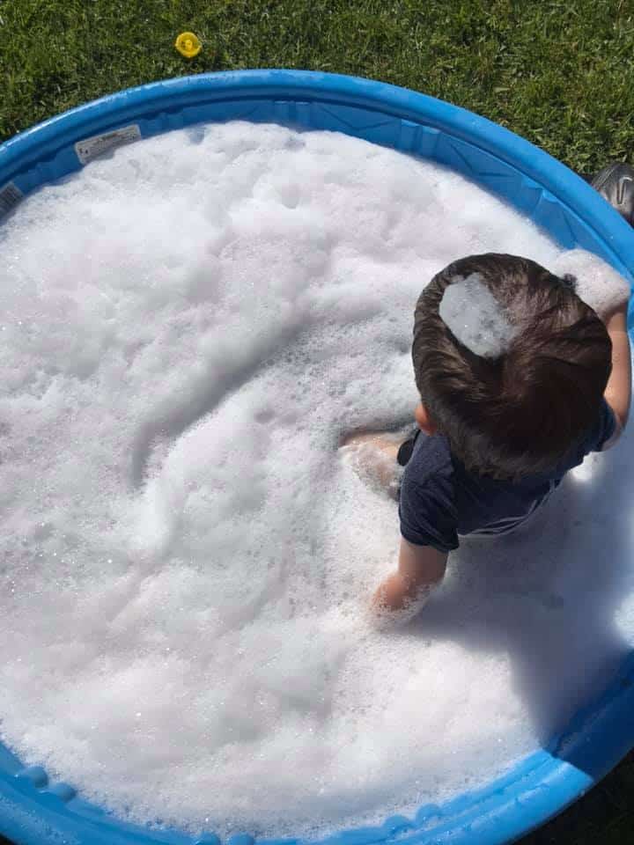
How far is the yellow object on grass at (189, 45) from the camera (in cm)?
198.9
